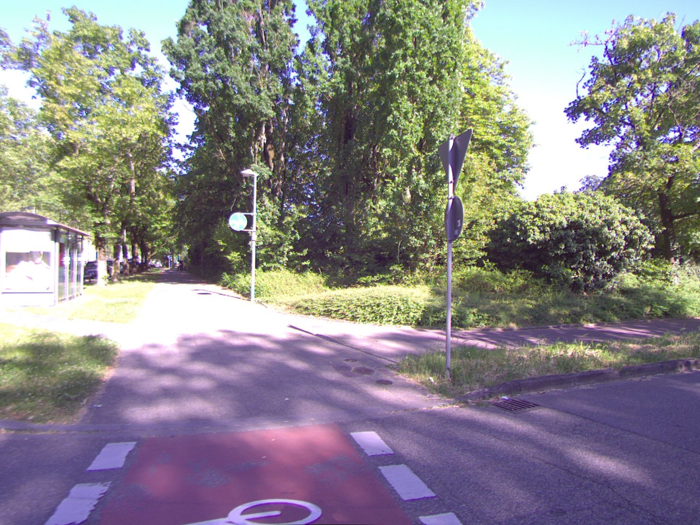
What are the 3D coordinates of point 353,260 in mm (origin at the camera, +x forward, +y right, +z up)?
(19363, 130, 78)

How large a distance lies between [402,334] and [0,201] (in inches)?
3090

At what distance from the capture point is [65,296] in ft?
49.6

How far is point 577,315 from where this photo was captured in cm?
1210

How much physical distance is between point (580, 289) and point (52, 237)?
54.8ft

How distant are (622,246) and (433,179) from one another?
6681mm

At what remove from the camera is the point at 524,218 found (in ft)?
45.7

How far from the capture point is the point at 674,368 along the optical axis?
7029 mm

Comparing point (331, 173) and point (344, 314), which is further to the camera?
point (331, 173)

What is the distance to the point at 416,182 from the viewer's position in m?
12.7

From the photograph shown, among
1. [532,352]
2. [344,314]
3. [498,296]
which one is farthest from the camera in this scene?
[498,296]

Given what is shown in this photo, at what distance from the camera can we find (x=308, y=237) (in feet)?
69.1

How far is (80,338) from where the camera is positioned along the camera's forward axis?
731 cm

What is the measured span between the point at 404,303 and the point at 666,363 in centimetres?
525

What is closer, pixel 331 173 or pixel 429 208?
pixel 429 208

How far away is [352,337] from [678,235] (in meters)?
17.0

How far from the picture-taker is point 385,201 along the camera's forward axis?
13976 millimetres

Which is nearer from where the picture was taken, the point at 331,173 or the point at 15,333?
the point at 15,333

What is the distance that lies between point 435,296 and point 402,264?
6.01 metres

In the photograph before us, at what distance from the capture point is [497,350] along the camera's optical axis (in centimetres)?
733

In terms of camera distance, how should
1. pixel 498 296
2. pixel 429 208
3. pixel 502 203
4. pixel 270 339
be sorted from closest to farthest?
pixel 270 339, pixel 498 296, pixel 429 208, pixel 502 203

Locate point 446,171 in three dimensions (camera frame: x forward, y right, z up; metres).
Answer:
(5.96, 1.31, 1.19)

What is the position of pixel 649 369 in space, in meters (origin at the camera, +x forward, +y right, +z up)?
(6.83, 4.60, -1.58)
